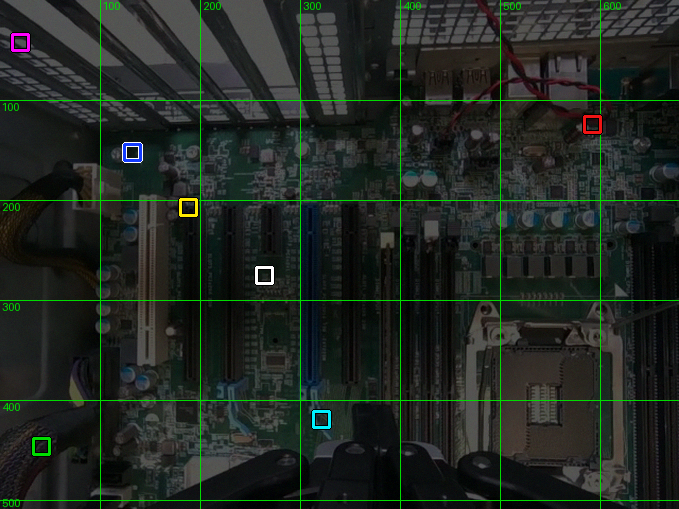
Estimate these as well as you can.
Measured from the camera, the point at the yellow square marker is 212mm away.
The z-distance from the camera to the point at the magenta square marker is 138mm.
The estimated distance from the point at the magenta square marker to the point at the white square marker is 133mm.
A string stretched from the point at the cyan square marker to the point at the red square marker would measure 205mm.
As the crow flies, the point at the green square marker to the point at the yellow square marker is 118mm.
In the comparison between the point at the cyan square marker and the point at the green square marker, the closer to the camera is the point at the green square marker.
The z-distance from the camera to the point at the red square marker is 210mm.
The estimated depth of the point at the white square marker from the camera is 220mm.
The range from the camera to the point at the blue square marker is 226mm.
